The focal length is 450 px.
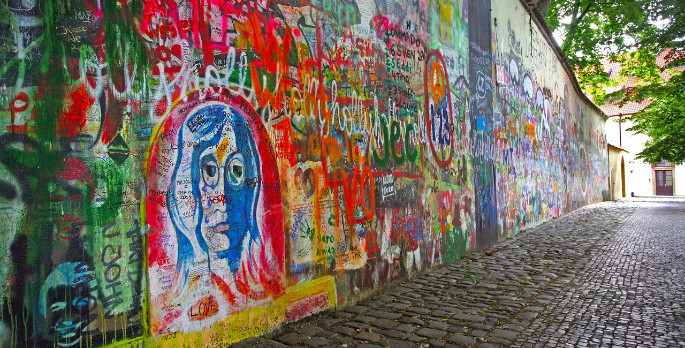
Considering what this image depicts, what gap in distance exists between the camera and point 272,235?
12.1ft

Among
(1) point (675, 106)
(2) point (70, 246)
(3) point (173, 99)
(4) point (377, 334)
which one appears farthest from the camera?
(1) point (675, 106)

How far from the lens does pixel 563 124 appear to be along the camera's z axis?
15.8 metres

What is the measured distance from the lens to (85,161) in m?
2.50

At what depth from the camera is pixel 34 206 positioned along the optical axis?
7.58ft

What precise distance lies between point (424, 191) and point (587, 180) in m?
17.0

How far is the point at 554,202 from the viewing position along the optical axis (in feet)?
45.2

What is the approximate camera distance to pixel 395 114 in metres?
5.50

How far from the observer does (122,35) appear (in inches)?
107

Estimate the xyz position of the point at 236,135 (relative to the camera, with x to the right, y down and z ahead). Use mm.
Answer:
(-803, -293, 3426)

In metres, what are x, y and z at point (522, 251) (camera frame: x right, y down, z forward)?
(3.05, 1.32, 7.70)

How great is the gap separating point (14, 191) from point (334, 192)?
8.86 feet

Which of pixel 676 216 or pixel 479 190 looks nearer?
pixel 479 190

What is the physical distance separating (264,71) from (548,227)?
981 cm

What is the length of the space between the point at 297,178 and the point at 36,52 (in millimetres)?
2147

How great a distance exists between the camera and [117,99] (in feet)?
8.75

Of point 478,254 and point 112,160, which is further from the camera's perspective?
point 478,254

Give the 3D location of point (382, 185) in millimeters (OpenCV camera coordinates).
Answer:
(464, 132, 5199)

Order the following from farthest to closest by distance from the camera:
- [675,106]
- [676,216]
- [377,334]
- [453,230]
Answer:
[675,106] > [676,216] > [453,230] > [377,334]

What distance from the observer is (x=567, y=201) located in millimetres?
15656

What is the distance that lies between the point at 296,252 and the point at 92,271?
5.74 ft

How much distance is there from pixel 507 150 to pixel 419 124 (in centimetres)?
423

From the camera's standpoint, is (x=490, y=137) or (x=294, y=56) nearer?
(x=294, y=56)
